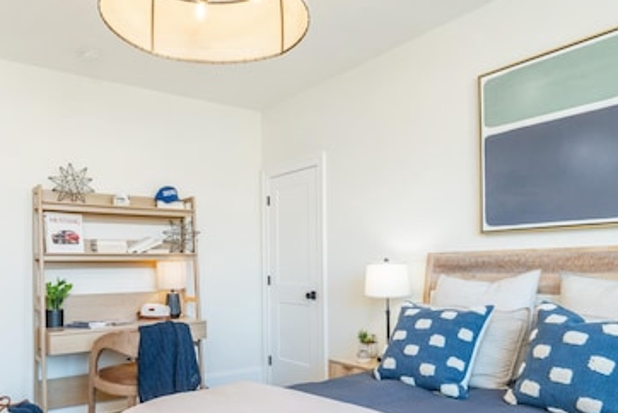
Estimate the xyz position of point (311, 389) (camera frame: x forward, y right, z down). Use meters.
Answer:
(2.21, 0.01, 0.84)

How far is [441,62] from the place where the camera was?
330cm

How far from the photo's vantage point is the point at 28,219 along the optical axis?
3.43 metres

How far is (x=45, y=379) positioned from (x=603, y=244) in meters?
3.32

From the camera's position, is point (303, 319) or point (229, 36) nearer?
point (229, 36)

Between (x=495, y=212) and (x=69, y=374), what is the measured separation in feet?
10.5

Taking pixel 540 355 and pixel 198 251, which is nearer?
pixel 540 355

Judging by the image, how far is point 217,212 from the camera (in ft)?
14.6

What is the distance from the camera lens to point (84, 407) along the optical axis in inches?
140

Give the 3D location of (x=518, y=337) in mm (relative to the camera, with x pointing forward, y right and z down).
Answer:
(2353, 941, 605)

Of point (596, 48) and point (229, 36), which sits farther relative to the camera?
point (596, 48)

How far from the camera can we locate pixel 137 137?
4046mm

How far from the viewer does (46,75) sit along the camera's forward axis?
3.63m

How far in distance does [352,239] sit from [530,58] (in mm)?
1589

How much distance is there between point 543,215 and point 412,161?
93 centimetres

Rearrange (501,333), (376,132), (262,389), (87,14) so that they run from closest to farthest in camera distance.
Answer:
(262,389)
(501,333)
(87,14)
(376,132)

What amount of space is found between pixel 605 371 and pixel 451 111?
1.82m

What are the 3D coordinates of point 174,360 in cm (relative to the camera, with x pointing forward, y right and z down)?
(301, -85, 98)

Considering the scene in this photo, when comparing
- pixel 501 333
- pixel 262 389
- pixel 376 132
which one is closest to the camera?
pixel 262 389

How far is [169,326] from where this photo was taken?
121 inches

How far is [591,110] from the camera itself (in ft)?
8.50

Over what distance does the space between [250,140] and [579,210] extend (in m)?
2.93

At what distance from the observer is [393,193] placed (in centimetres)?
350
